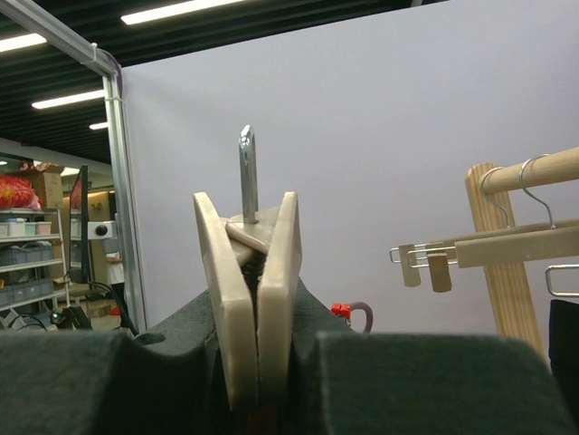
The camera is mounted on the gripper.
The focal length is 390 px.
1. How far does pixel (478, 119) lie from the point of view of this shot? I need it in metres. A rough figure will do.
It's roughly 0.73 m from the lens.
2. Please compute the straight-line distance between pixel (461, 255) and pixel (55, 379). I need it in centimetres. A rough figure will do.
That's roughly 44 cm.
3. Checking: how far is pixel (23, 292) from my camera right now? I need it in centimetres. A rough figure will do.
It's about 390 cm away.
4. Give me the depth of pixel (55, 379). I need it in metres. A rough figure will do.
About 0.03 m.
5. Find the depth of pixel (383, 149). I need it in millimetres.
Depth: 757 mm.
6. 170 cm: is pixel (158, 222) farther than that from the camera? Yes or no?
no
